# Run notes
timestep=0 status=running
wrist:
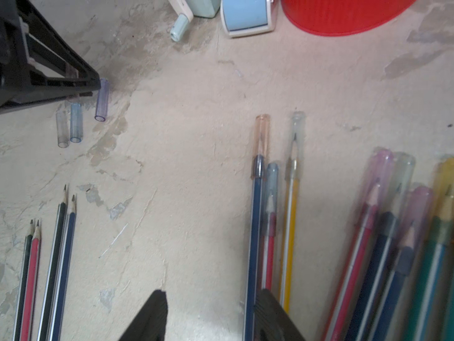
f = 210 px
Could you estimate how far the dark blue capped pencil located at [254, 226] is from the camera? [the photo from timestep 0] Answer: Depth: 14.6 cm.
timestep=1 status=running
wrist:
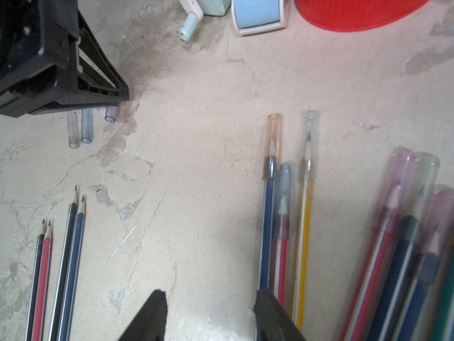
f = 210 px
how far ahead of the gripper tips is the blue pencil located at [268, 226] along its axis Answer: Looks like 5.3 cm.
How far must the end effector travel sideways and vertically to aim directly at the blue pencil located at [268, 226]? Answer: Needs 3.8 cm right and 0.2 cm up to point at the blue pencil located at [268, 226].
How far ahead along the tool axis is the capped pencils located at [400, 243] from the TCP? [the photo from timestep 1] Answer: I'd say 2.8 cm.
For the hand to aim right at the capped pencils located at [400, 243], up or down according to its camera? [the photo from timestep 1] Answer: Up, as the camera sees it.
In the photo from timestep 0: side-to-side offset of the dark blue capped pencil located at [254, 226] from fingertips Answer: Just about 2.9 cm right.
